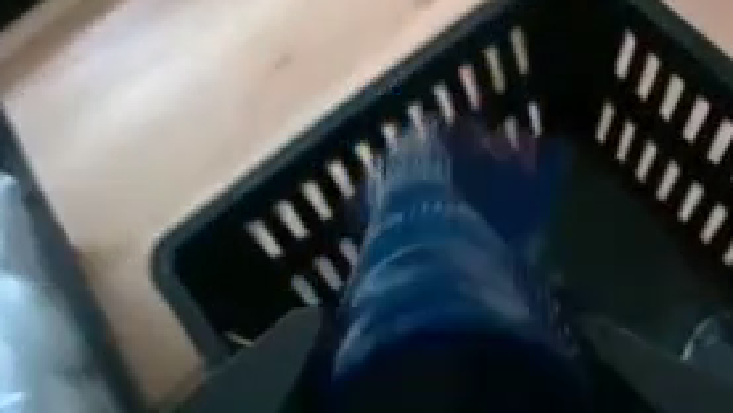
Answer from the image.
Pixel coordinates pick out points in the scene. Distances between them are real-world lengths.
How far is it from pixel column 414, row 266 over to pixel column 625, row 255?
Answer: About 4.9 inches
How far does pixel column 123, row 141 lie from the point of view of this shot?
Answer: About 9.7 inches
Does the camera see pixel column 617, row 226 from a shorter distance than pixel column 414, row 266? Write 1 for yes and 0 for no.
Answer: 0
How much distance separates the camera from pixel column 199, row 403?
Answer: About 3.1 inches
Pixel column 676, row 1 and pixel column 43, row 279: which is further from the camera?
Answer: Pixel column 676, row 1
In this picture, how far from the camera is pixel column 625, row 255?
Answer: About 8.0 inches
